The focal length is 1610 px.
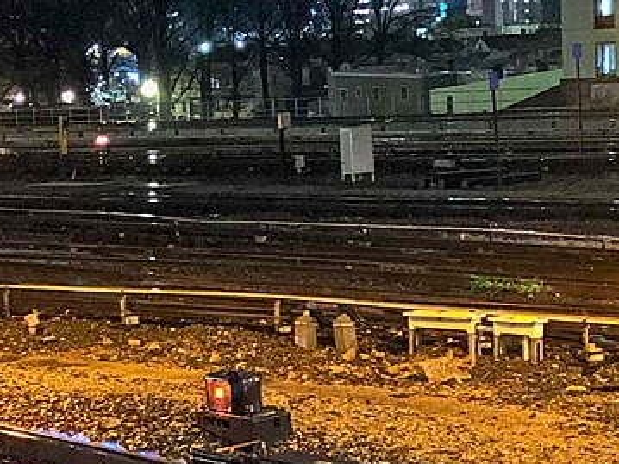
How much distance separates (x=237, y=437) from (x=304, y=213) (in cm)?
2134

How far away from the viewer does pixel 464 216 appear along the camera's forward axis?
3163 cm

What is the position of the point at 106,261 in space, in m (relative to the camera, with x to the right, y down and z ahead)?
(-3.47, 0.50, 27.38)

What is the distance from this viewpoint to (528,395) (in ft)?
51.3

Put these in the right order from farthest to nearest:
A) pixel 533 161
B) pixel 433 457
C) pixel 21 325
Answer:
pixel 533 161 → pixel 21 325 → pixel 433 457

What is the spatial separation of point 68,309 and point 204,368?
4704mm

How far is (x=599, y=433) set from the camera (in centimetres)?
1387

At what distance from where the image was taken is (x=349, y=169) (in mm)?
39466

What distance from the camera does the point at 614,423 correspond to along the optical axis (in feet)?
46.7

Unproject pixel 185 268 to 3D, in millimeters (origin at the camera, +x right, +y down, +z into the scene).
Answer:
(-2025, 591, 26202)

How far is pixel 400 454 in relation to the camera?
524 inches

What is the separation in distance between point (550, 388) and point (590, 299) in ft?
17.2

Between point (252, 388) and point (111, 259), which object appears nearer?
point (252, 388)

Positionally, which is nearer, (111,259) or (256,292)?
(256,292)

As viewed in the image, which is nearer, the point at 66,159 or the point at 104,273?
the point at 104,273

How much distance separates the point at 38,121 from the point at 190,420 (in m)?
65.4

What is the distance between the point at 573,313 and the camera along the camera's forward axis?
19.4 metres

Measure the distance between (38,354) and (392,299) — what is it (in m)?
4.96

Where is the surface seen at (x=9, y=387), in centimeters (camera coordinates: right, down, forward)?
(-318, 165, 1696)

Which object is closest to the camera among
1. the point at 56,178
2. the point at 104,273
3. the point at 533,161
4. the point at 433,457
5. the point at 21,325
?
the point at 433,457

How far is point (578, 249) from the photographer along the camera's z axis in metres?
25.6

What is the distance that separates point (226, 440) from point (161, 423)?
1.72 meters

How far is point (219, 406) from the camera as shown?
13.3 meters
